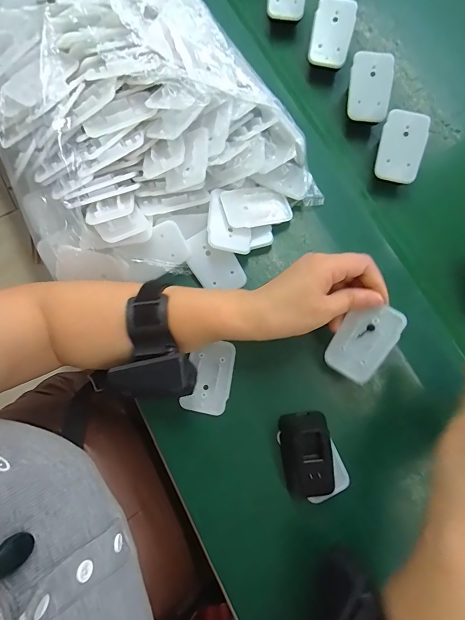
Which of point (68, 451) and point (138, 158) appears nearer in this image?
point (68, 451)

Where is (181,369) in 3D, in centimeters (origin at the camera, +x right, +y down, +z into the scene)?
(-4.0, 4.7, 27.1)

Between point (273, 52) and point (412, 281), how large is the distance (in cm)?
32.6

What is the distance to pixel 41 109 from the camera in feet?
1.003

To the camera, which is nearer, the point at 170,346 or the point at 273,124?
the point at 170,346

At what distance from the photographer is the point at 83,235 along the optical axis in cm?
32.0

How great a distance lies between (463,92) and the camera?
856 millimetres

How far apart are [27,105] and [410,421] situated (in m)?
0.502

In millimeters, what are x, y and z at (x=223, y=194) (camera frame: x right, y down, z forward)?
(-9, -115, 343)

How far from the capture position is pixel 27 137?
323 mm

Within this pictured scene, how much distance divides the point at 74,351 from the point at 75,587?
0.526 ft

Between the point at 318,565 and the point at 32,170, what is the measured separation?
440mm

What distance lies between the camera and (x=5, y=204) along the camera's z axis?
3.739 ft

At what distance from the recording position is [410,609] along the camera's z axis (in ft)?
0.725

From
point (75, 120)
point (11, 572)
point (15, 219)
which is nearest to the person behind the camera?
point (11, 572)

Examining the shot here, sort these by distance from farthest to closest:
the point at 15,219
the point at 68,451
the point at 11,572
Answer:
the point at 15,219 → the point at 68,451 → the point at 11,572

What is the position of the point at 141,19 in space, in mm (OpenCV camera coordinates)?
(-82, -262, 310)

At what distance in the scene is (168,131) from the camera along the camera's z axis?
1.053 ft

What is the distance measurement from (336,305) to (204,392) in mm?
147

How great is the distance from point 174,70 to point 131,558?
403 millimetres

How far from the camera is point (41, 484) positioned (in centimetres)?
21.6

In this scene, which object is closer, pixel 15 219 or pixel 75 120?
pixel 75 120

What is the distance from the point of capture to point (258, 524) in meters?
0.322
